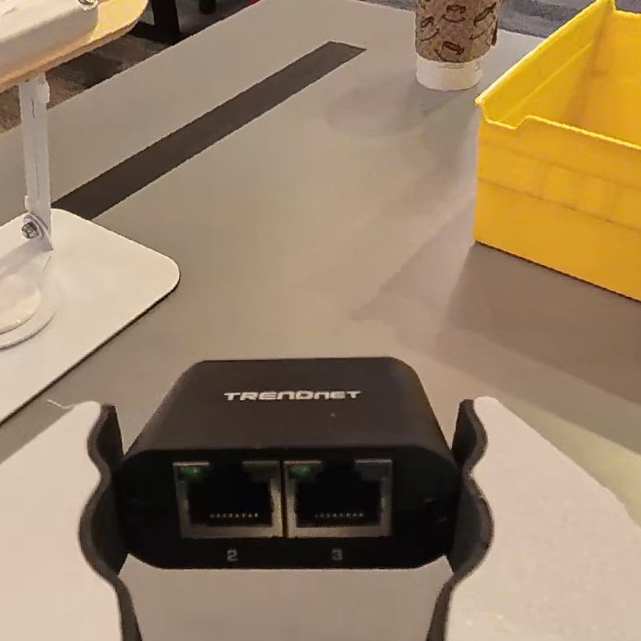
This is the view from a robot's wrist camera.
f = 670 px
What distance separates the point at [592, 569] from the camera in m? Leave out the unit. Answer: 0.082
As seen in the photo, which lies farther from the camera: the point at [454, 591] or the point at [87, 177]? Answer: point at [87, 177]
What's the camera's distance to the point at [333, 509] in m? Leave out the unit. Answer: 0.101
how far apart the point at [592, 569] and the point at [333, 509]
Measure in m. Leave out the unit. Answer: 0.037
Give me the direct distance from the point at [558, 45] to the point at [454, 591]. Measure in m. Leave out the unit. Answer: 0.528
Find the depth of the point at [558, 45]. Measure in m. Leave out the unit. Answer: 0.537
